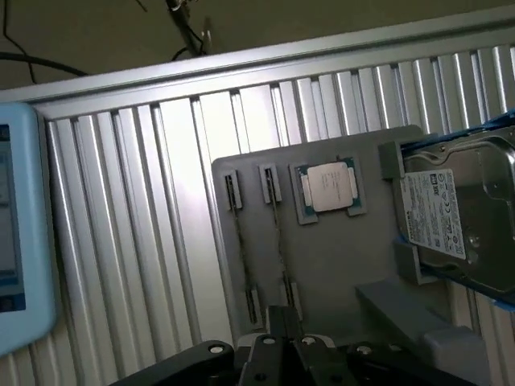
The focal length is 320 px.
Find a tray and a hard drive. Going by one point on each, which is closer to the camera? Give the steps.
Tray: at (338, 266), depth ~ 30.5 cm
Hard drive: at (451, 212), depth ~ 21.5 cm
Depths: 21.5 < 30.5
Answer: hard drive
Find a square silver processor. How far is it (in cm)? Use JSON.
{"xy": [331, 187], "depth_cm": 29.1}
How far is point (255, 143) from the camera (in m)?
0.311
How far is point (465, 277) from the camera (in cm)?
21.7
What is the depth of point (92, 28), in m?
1.208
